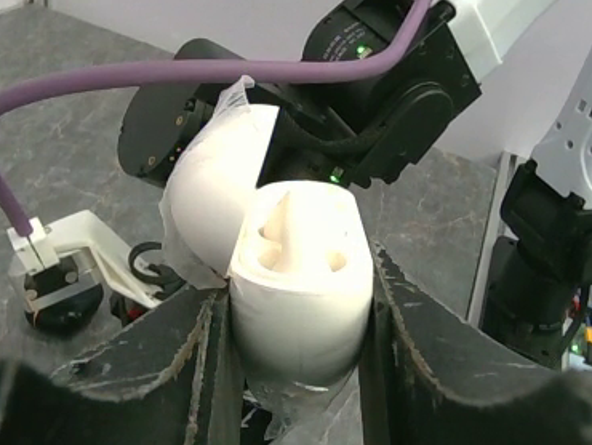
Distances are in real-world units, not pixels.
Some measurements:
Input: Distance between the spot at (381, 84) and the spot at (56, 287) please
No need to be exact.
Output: About 0.18 m.
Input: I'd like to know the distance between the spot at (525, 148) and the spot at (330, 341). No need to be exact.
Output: Approximately 0.78 m.
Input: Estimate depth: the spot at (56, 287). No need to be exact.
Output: It's roughly 0.30 m from the lens.
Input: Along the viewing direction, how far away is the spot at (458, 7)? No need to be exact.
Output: Around 0.28 m.
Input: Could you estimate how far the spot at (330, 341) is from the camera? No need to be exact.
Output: I'd say 0.10 m.
